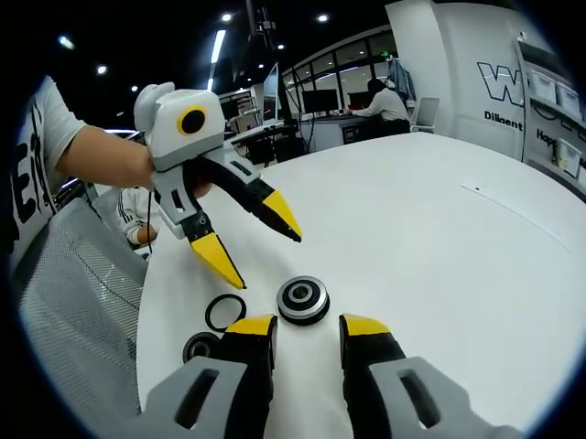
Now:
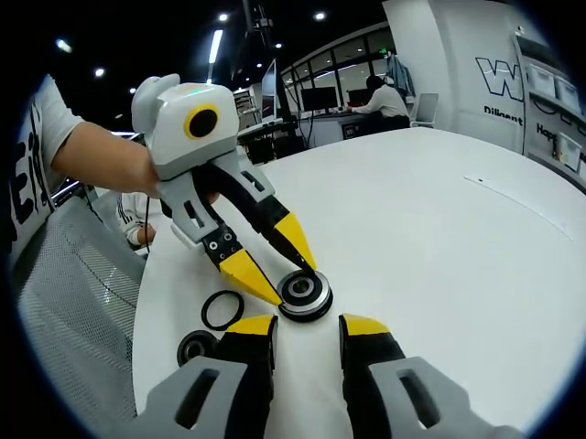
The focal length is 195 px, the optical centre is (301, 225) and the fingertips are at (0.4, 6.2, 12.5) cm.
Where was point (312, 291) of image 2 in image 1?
[311, 296]
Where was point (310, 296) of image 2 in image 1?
[309, 302]
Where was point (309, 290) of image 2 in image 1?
[308, 296]
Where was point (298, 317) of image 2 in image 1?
[297, 321]
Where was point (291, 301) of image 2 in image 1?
[291, 306]
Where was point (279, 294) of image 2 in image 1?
[280, 299]
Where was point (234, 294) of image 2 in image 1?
[236, 298]
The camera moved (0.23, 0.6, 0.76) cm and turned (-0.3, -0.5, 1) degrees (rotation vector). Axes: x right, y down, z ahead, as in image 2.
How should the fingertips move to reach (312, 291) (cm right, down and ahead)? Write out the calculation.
In image 1: (311, 296)
Lens distortion: small
With the camera's turn undone = (311, 296) rotated by (0.3, 0.5, -1) degrees = (314, 295)
Parallax in y = 295 − 291 = 4 px, too small to triangulate
Estimated depth ≈ 13.4 cm
Right of the camera ≈ 0.8 cm
Down from the camera ≈ 4.7 cm
From the fingertips = (right, down, depth) − fingertips = (0.8, 4.7, 13.4) − (0.4, 6.2, 12.5) = (0.4, -1.5, 0.9) cm
Between the fingers? maybe
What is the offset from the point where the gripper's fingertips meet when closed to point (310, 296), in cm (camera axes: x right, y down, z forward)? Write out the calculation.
In image 1: (309, 302)
Lens distortion: small
With the camera's turn undone = (309, 302) rotated by (0.3, 0.5, -1) degrees = (312, 301)
Parallax in y = 301 − 296 = 5 px, too small to triangulate
Estimated depth ≈ 13.1 cm
Right of the camera ≈ 0.6 cm
Down from the camera ≈ 5.0 cm
From the fingertips = (right, down, depth) − fingertips = (0.6, 5.0, 13.1) − (0.4, 6.2, 12.5) = (0.2, -1.2, 0.6) cm
Between the fingers? maybe
